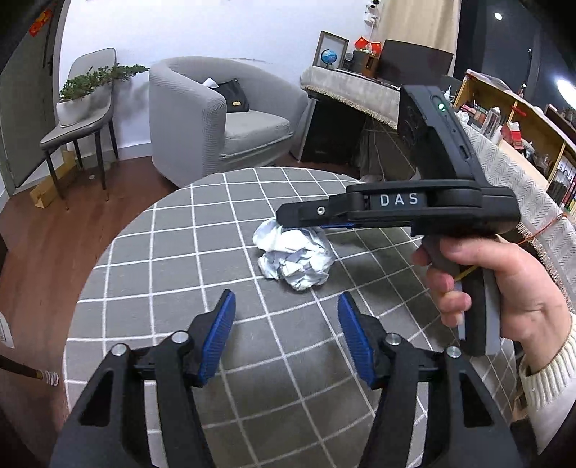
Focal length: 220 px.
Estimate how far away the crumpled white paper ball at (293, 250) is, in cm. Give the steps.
Actual size ≈ 4.1 cm
Edges: (287, 283), (298, 228)
Size in the image = √((298 − 287)² + (283 − 228)²) = 56 px
Distance = focal length × actual size / size in the image = 220 × 4.1 / 56 = 16.1 cm
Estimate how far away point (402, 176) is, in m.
1.239
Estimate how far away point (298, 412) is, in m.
0.104
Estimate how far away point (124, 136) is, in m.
1.052
